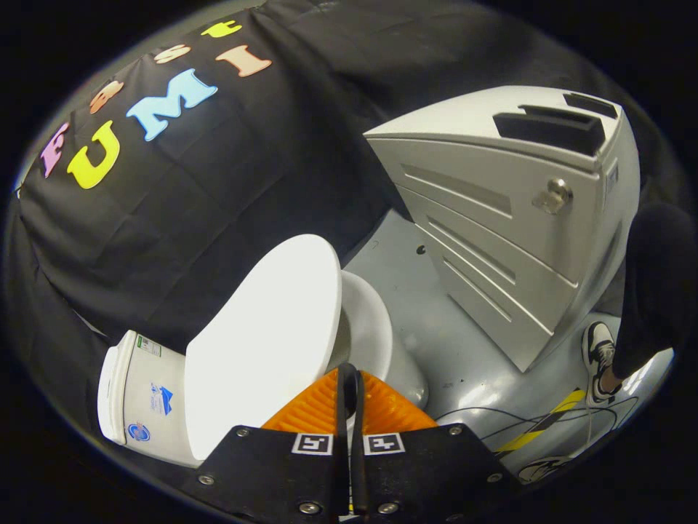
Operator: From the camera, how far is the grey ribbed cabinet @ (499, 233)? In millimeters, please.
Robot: 206 millimetres.
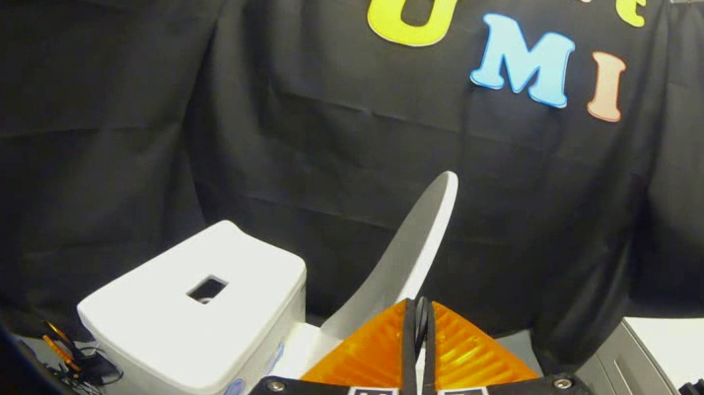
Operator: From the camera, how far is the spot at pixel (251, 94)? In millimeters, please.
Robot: 1013 millimetres.
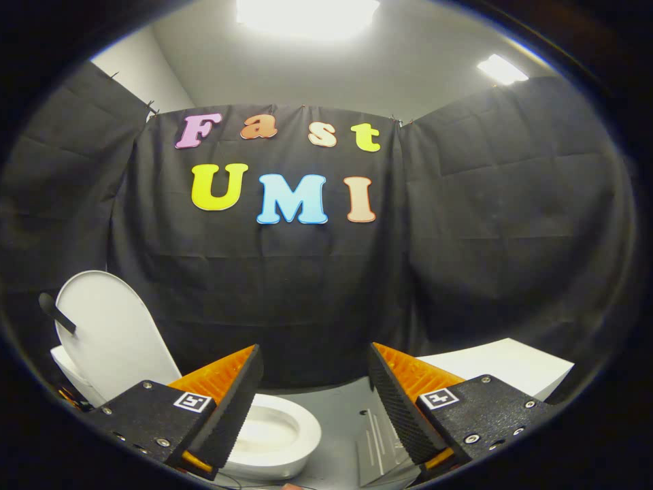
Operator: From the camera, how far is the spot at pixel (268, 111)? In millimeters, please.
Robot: 1269 millimetres.
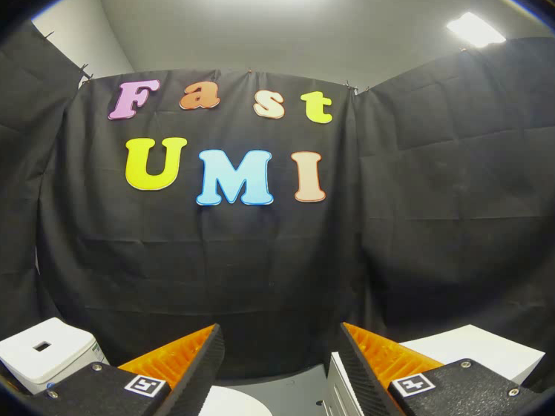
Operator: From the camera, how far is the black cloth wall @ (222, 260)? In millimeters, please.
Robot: 1051 millimetres.
